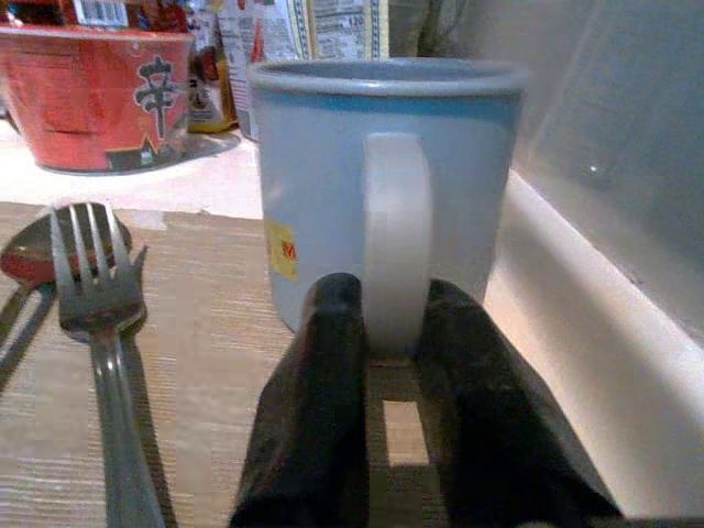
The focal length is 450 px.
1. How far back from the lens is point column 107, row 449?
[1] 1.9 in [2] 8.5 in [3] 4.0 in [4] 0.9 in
[3]
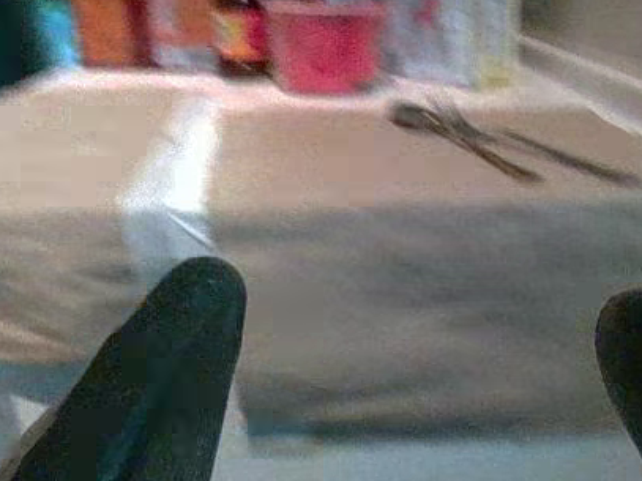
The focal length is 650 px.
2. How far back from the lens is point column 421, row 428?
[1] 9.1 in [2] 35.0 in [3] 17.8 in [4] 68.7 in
[3]
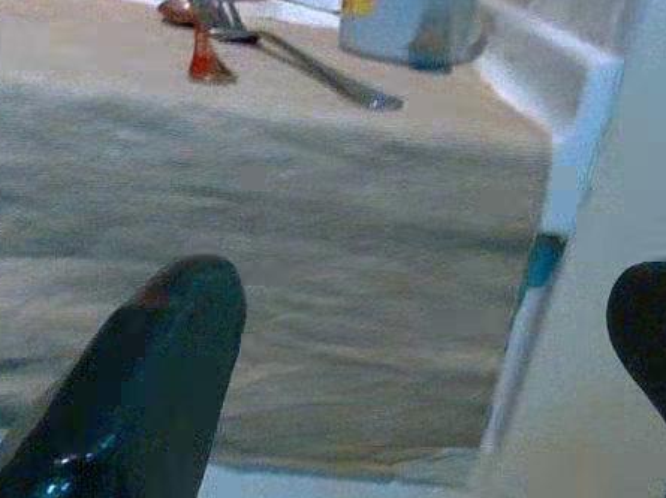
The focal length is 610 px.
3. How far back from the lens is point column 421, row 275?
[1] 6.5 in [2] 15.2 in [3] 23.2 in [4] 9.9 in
[4]
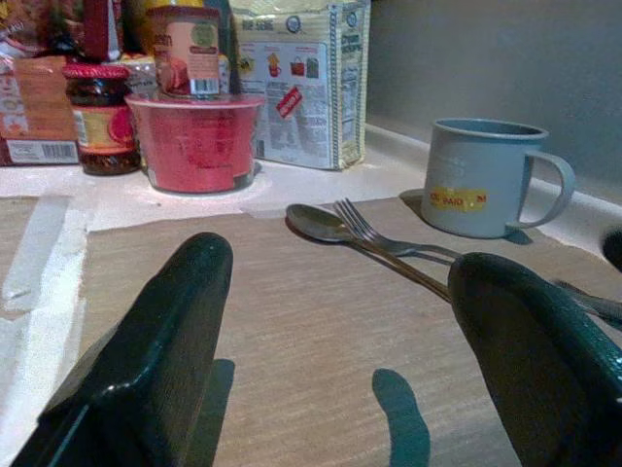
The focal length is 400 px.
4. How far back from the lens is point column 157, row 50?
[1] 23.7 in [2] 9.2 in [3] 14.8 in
[3]
